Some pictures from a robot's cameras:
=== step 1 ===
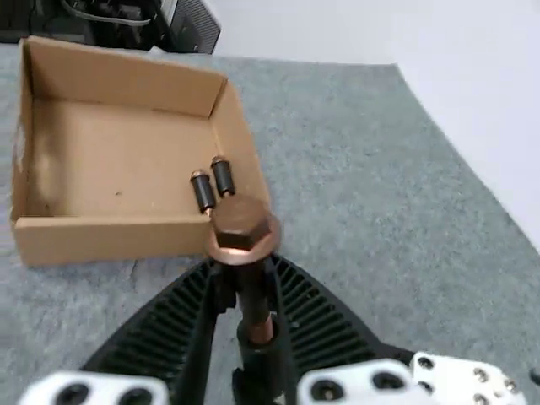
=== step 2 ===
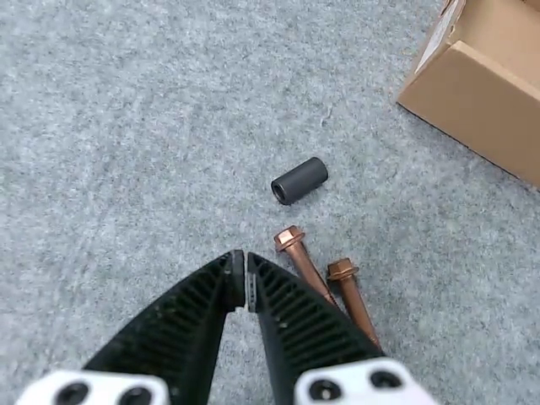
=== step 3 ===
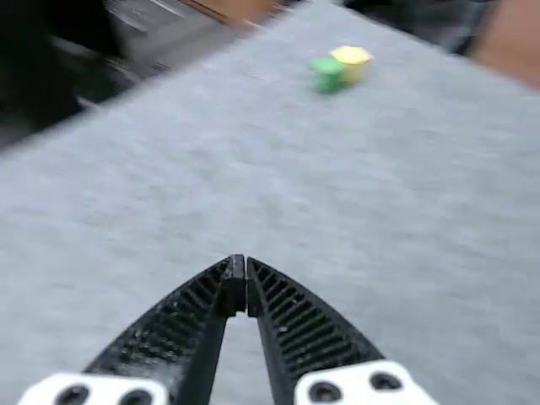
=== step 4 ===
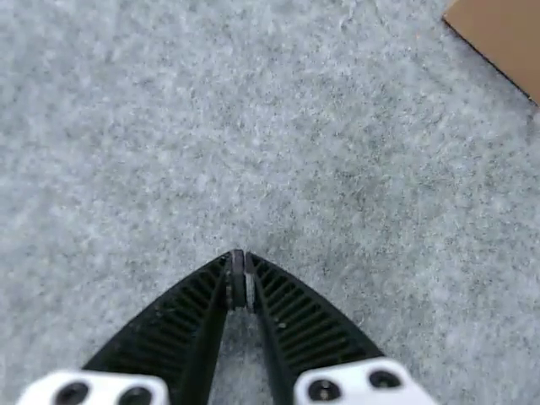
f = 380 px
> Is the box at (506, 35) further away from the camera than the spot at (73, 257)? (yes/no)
Yes.
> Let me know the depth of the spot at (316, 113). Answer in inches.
6.4 in.
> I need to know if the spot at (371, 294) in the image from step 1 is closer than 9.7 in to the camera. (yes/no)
No.
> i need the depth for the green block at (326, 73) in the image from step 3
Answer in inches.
15.8 in.
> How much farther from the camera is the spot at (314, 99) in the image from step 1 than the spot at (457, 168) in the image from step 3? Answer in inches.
9.7 in.
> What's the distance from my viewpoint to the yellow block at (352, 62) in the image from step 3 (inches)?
15.9 in.
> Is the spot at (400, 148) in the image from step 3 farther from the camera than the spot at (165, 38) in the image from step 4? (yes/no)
Yes.
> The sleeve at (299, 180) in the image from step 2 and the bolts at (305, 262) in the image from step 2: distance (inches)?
2.0 in.
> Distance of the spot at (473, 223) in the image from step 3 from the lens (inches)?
12.3 in.
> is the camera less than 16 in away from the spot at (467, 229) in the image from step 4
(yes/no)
Yes.
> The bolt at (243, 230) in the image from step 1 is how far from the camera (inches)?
4.4 in.
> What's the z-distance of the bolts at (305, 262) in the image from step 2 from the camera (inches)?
8.5 in.
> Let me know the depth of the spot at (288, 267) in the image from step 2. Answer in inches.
9.1 in.
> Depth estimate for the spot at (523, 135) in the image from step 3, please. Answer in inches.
13.9 in.
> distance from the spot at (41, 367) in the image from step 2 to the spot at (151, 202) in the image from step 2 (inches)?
4.0 in.
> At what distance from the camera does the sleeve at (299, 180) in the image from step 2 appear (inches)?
9.2 in.
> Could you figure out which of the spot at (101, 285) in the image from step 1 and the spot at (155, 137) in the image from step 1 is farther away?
The spot at (155, 137) in the image from step 1.
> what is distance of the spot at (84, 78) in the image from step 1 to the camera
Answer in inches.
15.6 in.
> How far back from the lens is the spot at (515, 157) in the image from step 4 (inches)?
7.2 in.
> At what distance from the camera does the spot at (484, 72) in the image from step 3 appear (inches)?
15.6 in.
